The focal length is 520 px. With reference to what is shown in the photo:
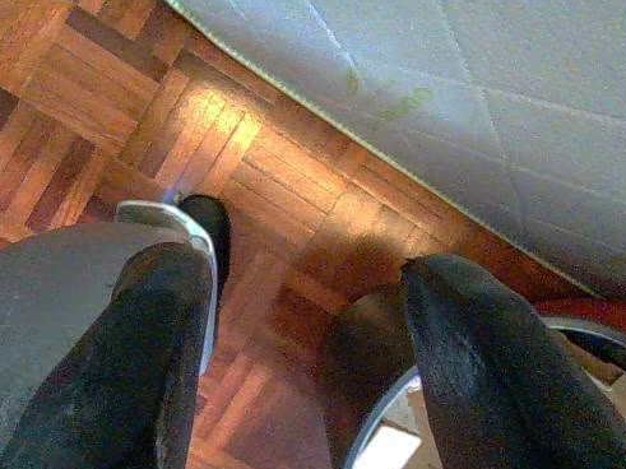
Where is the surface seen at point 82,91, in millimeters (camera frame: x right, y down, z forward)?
(-266, -165, 581)

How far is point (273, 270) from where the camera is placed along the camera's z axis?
2.077 ft

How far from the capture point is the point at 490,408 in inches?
2.66

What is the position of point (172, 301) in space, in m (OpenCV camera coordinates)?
(-0.020, 0.010, 0.074)

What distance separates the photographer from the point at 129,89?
1.924ft

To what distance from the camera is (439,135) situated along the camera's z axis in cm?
41.7

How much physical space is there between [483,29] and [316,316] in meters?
0.456

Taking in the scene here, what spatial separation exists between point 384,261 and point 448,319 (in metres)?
0.565

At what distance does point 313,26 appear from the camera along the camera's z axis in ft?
1.180

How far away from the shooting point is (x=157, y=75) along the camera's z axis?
1.928 feet

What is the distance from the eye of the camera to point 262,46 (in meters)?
0.492

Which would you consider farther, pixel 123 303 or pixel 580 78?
pixel 580 78

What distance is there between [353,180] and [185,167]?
20.1 cm

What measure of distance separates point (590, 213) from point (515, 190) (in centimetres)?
6.2

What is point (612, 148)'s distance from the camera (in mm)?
281

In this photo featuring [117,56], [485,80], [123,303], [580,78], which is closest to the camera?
[123,303]

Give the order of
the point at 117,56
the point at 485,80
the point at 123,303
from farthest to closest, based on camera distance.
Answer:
the point at 117,56, the point at 485,80, the point at 123,303

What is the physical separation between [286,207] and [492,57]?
0.386 meters

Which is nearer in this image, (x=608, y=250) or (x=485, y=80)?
(x=485, y=80)

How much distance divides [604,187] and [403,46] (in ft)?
0.511

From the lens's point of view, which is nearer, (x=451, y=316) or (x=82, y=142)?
(x=451, y=316)

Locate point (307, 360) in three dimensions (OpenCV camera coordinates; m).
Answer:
(-0.007, 0.159, 0.652)

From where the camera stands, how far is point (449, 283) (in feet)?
0.281
